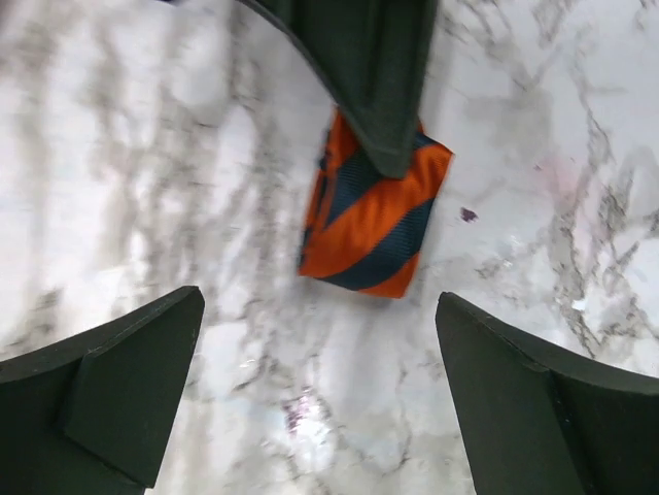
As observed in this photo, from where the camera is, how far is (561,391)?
68 mm

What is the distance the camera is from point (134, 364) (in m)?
0.100

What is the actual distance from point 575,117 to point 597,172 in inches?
1.46

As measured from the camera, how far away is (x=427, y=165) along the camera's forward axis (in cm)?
18.5

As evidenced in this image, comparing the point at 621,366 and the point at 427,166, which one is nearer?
the point at 427,166

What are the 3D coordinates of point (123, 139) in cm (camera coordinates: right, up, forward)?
(-14.2, 7.6, 27.1)

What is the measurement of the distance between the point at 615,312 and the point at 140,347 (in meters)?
0.231

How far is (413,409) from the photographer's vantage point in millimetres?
216

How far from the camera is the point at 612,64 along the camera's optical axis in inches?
9.64

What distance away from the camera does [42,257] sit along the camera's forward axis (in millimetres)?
259

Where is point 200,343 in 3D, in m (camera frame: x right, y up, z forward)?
(-0.077, -0.054, 0.236)

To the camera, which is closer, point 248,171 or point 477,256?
point 477,256

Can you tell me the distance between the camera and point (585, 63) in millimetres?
247

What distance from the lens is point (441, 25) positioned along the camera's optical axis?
0.864 feet

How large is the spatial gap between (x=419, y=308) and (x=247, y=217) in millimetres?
117

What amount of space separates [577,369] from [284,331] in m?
0.173

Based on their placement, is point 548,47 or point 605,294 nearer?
point 605,294

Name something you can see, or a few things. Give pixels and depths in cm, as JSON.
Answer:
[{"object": "roll", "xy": [371, 228], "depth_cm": 18.3}]
